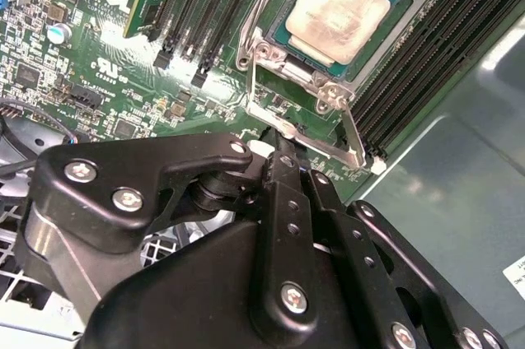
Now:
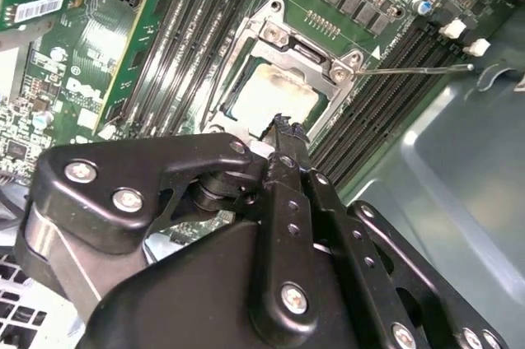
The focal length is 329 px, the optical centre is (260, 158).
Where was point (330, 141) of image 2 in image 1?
[396, 67]
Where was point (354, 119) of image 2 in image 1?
[425, 40]
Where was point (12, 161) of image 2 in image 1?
[22, 91]
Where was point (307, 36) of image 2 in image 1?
out of view
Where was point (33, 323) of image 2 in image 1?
hidden
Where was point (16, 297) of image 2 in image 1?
hidden
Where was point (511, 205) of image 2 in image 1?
out of view
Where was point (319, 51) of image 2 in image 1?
out of view
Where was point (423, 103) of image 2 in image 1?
[509, 18]
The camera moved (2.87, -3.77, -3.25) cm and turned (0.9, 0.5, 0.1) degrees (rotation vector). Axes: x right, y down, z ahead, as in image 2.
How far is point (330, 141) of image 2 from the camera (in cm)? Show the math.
Same point in image 1: (396, 67)
Lens distortion: small
Without the rotation = (396, 67) rotated by (-0.9, -0.5, -0.1) degrees = (392, 73)
Parallax in y = 73 - 141 = -68 px
Pixels from centre = 73 - 158 = -85 px
Depth = (focal length * move down - pixels from centre * move ahead) / parallax = (329 * (-3.77) - (-85) * (-3.25)) / (-68) = (-1240.33 - 276.25) / (-68) = -1516.58 / (-68) = 22.3 cm
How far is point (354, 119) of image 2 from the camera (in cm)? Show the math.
Same point in image 1: (425, 40)
Lens distortion: small
Without the rotation = (425, 40) rotated by (-0.9, -0.5, -0.1) degrees = (420, 46)
Parallax in y = 46 - 119 = -73 px
Pixels from centre = 46 - 158 = -112 px
Depth = (focal length * move down - pixels from centre * move ahead) / parallax = (329 * (-3.77) - (-112) * (-3.25)) / (-73) = (-1240.33 - 364) / (-73) = -1604.33 / (-73) = 22.0 cm
